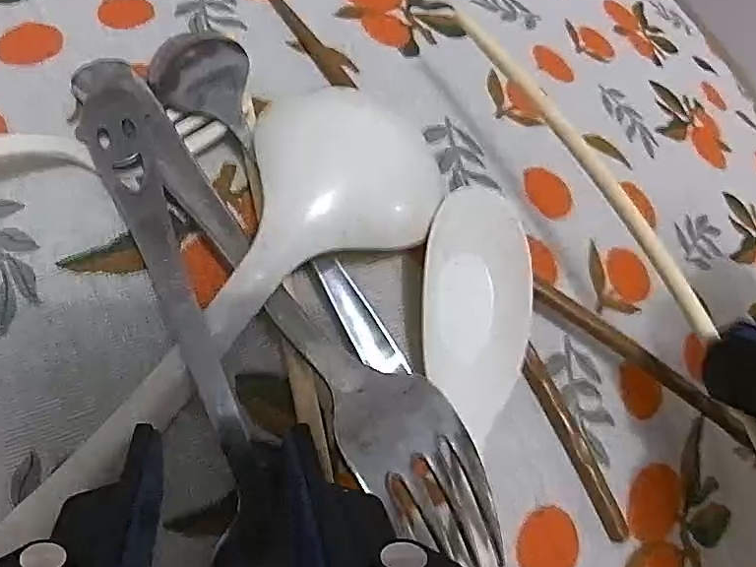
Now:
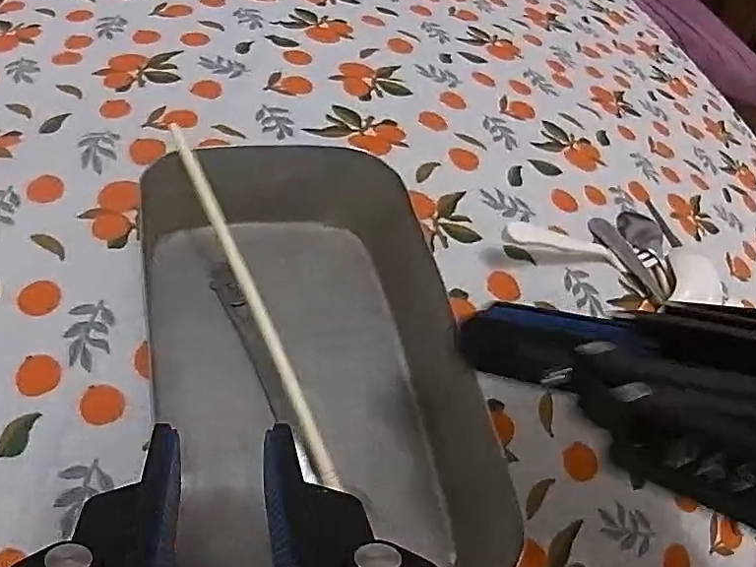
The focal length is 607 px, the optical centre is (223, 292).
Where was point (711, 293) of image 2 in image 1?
[400, 185]
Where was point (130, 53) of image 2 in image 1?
out of view
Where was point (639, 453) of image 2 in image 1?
on the gripper
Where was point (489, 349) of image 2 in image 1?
moved
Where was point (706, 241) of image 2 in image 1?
[436, 54]
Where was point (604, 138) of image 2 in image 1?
out of view
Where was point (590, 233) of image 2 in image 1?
[73, 99]
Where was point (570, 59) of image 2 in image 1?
out of view
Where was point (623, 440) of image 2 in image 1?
on the gripper
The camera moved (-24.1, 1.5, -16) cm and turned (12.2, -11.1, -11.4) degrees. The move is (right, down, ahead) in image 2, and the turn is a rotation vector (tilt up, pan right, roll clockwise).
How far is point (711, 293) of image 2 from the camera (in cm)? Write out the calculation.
Match in image 1: (400, 185)
Lens distortion: too large to triangulate
Depth by eye ≈ 29.7 cm
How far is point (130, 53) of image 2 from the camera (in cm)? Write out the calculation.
Match in image 1: out of view, so can't triangulate
Depth by eye ≈ 41.0 cm
